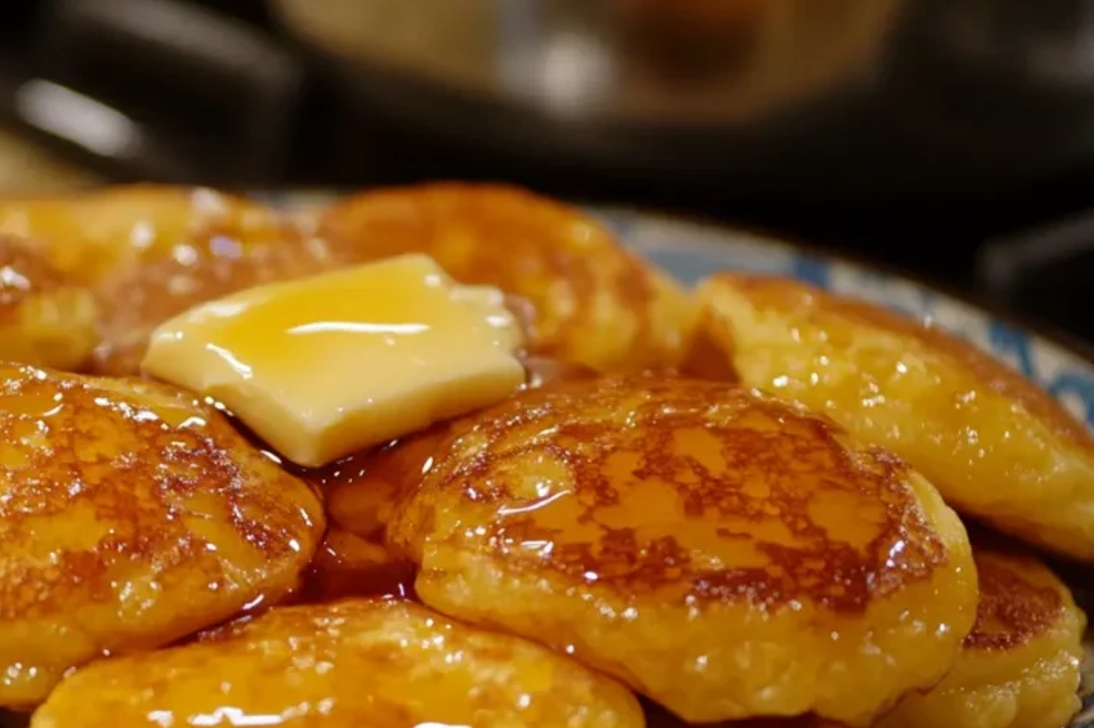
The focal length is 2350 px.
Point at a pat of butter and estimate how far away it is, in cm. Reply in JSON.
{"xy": [346, 355], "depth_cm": 32.1}
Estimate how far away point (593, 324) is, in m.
0.352
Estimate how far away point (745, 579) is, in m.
0.272
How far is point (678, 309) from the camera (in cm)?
36.1
